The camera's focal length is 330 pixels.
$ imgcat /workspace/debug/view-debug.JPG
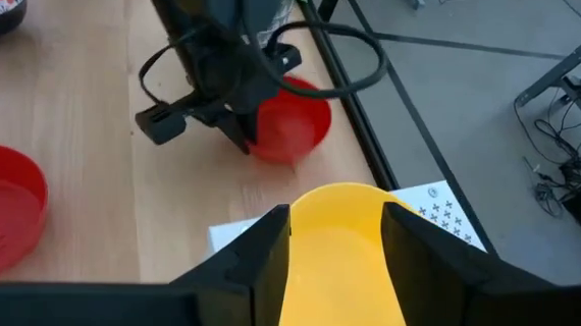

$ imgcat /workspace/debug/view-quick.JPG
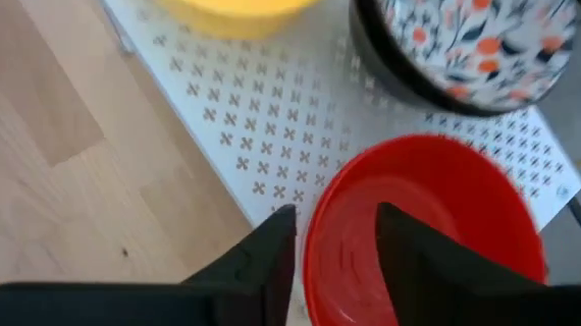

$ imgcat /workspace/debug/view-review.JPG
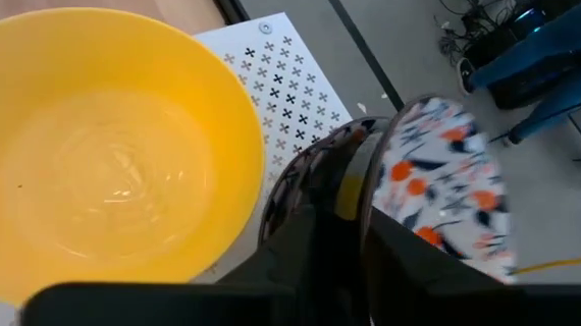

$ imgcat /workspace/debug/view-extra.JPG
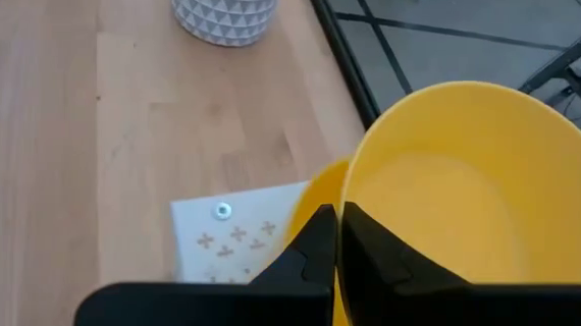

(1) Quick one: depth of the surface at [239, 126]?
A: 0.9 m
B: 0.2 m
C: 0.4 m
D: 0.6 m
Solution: C
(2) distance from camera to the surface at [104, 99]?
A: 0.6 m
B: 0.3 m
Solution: B
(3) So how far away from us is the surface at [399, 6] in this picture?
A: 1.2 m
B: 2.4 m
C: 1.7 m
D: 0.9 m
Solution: B
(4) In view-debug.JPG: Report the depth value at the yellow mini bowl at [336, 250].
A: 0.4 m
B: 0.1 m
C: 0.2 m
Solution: C
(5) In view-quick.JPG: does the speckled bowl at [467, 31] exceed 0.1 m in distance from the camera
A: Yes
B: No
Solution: A
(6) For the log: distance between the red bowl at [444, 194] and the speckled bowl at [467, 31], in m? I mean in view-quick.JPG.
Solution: 0.1 m
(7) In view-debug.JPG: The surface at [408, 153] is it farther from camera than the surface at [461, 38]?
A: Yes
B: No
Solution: B
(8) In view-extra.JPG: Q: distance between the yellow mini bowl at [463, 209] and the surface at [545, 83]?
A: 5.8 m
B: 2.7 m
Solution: B
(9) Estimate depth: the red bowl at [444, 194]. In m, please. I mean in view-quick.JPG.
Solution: 0.2 m
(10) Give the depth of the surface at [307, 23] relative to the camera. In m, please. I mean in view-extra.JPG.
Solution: 0.5 m
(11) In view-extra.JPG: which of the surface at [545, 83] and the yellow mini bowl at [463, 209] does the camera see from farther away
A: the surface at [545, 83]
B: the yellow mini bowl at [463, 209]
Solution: A
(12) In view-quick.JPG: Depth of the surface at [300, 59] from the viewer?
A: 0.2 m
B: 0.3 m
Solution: A
